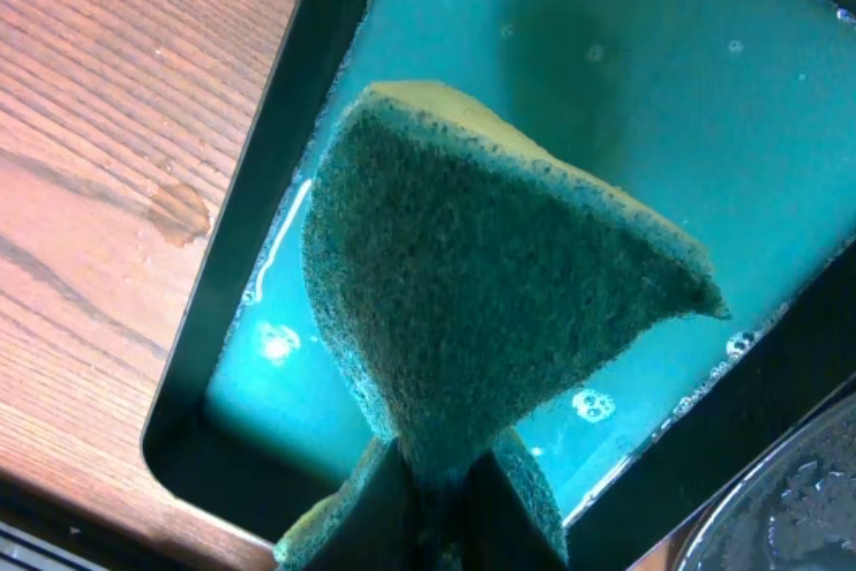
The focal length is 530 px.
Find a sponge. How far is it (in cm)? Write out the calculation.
Position in the image: (493, 270)
Opposite edges: (382, 84), (568, 386)
Size in the image = sqrt((568 - 382)^2 + (386 - 84)^2) = 355 px
Actual size ≈ 5.4 cm
Depth = focal length * actual size / size in the image = 530 * 5.4 / 355 = 8.1 cm
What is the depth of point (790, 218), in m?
0.175
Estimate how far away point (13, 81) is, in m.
0.196
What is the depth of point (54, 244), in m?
0.225
